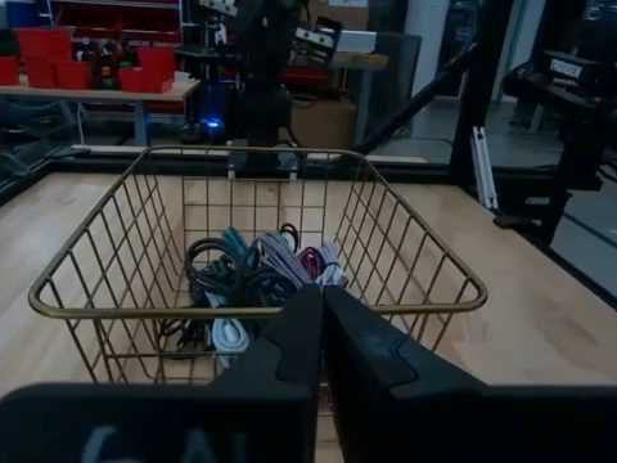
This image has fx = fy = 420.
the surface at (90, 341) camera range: 0.333 metres.
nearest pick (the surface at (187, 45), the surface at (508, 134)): The surface at (187, 45).
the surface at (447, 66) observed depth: 0.733 metres.
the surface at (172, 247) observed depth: 0.489 metres.
